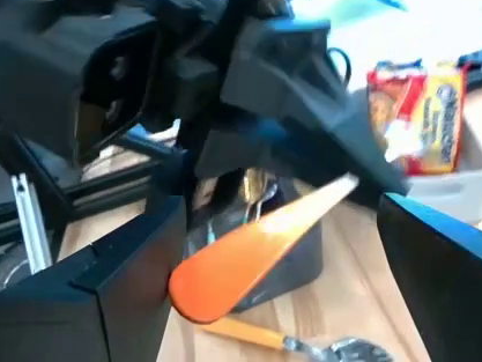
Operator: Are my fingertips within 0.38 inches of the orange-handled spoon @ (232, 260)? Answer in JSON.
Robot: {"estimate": false}
